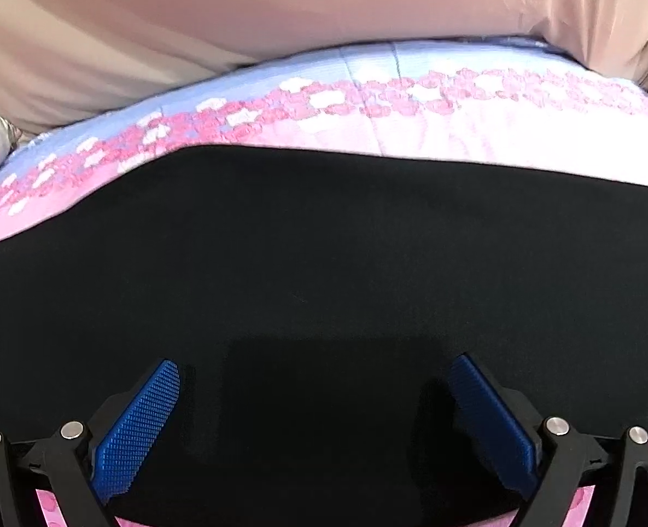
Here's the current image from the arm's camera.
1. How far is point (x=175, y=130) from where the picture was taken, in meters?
About 0.320 meters.
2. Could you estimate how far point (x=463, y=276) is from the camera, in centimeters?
About 15.3 centimeters.
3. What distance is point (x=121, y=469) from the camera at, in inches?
About 2.5 inches.
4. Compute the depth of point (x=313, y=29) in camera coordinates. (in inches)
About 13.6 inches.
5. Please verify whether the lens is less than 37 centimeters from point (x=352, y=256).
Yes.
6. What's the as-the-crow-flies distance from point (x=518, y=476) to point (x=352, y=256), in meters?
About 0.124 meters.
